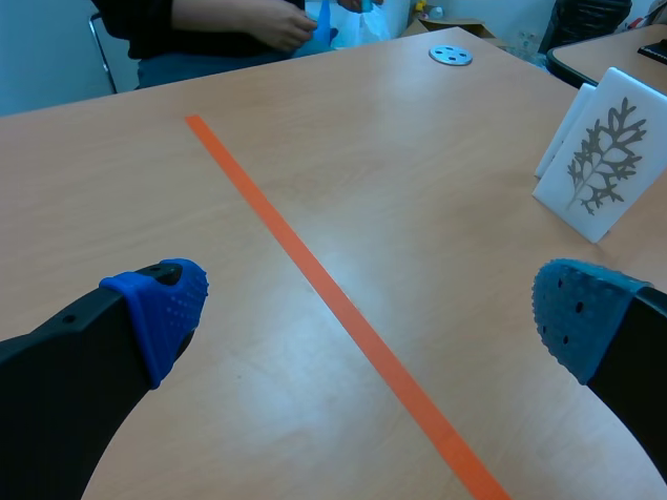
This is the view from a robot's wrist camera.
the surface at (x=257, y=196) z-depth (m):
0.442
spatial distance the surface at (x=564, y=318) to the compound-leaf card at (x=607, y=168) (m):
0.383
estimated depth of the compound-leaf card at (x=607, y=168) (m):
0.400
the surface at (x=564, y=318) depth (m):
0.097
viewer distance to the surface at (x=219, y=209) (m):
0.425
camera distance difference the surface at (x=246, y=276) vs the surface at (x=344, y=399) (m):
0.069
